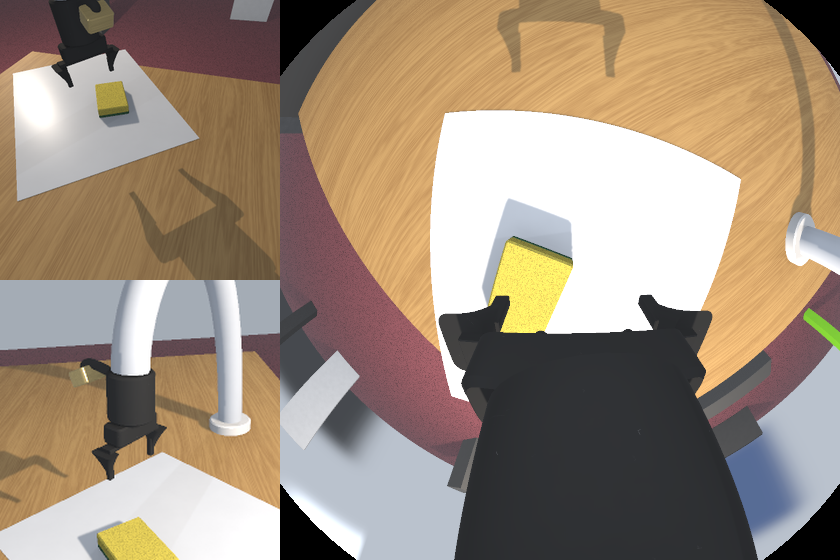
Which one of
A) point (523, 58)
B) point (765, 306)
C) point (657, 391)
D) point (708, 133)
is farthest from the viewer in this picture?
point (765, 306)

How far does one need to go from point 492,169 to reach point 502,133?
0.042 metres

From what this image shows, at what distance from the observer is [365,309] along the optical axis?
1370mm

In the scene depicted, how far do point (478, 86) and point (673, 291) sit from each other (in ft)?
1.126

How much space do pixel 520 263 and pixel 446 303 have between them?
13.7 centimetres

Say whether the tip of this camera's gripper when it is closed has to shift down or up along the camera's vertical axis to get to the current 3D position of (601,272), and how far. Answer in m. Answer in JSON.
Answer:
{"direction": "up", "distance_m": 0.021}

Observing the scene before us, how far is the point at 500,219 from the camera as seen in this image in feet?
0.731

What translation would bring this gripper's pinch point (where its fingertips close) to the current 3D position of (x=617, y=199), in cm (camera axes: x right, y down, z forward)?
(5.1, -9.7, 7.9)

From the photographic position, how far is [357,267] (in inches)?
47.84

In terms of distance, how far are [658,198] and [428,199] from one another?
0.267 m

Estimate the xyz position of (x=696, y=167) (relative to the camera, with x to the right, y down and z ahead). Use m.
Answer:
(0.155, -0.128, 0.187)

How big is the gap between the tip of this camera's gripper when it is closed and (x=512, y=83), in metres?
0.238

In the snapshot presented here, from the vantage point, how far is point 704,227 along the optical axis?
213mm

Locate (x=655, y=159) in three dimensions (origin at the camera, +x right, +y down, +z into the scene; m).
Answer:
(0.102, -0.129, 0.189)

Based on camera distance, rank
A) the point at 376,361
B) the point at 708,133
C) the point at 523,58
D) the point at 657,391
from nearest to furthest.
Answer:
the point at 657,391
the point at 523,58
the point at 708,133
the point at 376,361

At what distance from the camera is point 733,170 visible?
182 mm

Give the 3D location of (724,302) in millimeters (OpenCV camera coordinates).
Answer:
(241, 33, 250)

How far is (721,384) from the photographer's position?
3.047 ft

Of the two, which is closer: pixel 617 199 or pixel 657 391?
pixel 657 391

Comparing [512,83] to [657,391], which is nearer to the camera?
[657,391]

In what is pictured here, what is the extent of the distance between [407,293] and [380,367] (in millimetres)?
2458

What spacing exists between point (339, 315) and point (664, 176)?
9.433 ft

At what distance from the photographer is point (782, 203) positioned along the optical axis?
18.5cm

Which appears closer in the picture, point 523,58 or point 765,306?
point 523,58

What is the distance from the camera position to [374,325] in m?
1.430

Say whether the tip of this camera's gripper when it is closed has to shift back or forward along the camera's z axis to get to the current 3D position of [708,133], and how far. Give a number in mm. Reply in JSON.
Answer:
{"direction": "forward", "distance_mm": 38}

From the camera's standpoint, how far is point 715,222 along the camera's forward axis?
0.687ft
